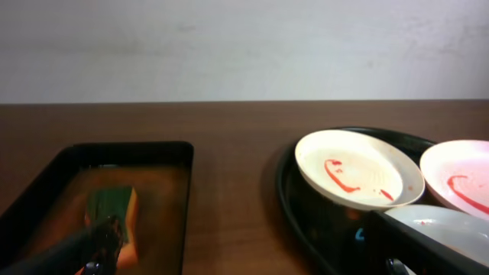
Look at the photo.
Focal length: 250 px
Q: The gripper needs to line up with the tray at (148, 165); what side-to-side move does that take, in m? Digits only. Count left as positive.
A: 0.151
Q: I need the distance from the fingertips to the smeared white plate at (355, 168). In m, please. Digits only.
A: 0.351
Q: how much further forward from the fingertips to the tray at (148, 165)
In m, please. Digits only.
A: 0.257
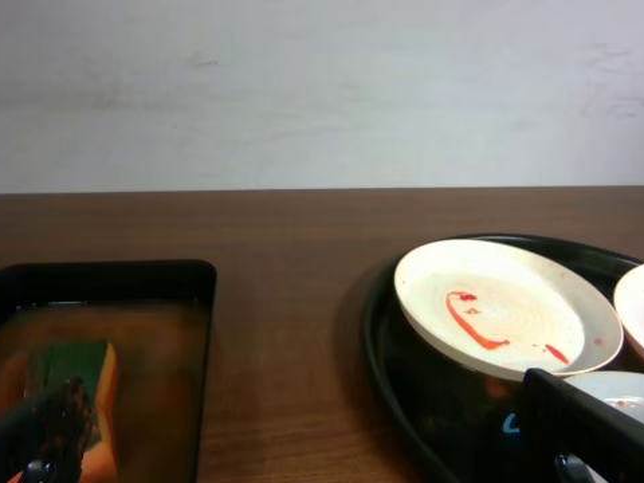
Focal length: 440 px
Q: The gripper needs to line up with the tray at (417, 395); what side-to-side move does that take, in m? Digits only. Positive means left.
A: -0.079
Q: I need the distance from the fingertips to the smeared white plate at (498, 306). In m, please. Digits only.
A: 0.350
Q: how much further forward from the fingertips to the tray at (417, 395)
In m, please. Digits only.
A: 0.160
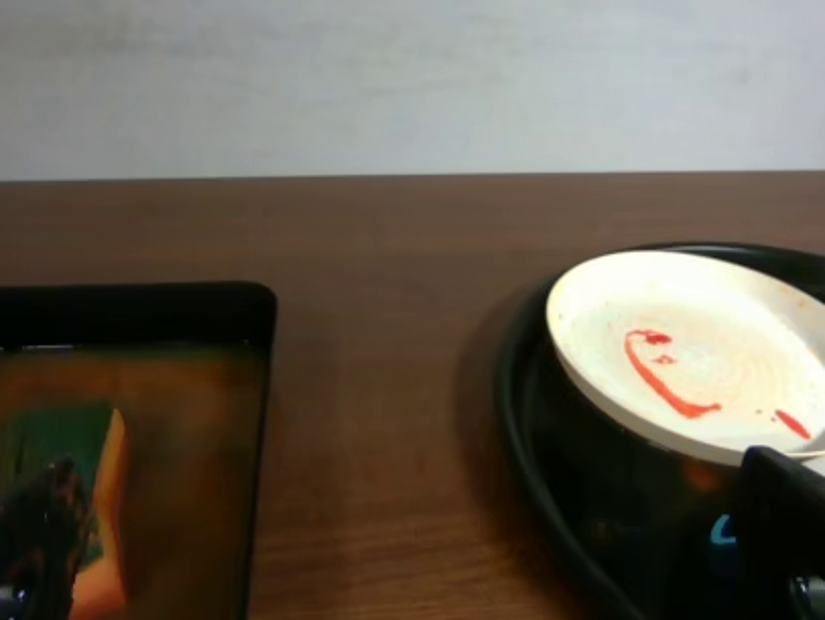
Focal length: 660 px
Q: The gripper needs to line up with the smeared white plate at (704, 352); what side-to-side move does that take, in m? Digits only. Positive means left.
A: -0.175
Q: I need the distance from the fingertips to the tray at (626, 499). In m, please. Digits only.
A: 0.245
Q: how much further forward from the fingertips to the smeared white plate at (704, 352)
In m, please. Digits only.
A: 0.261
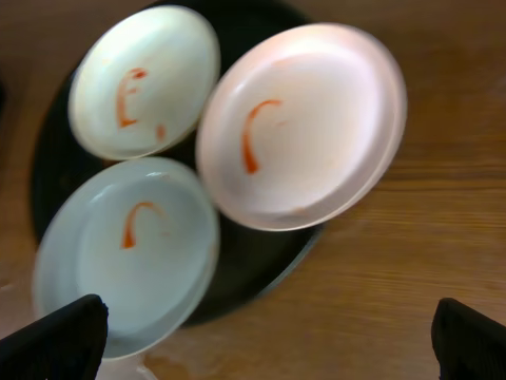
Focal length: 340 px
Q: The gripper needs to line up with the tray at (260, 254); what side-to-side move does that take, in m? Digits only. Count left as positive.
A: 0.007
Q: how much further forward from the fingertips to the tray at (260, 254)
In m, please. Digits only.
A: 0.180
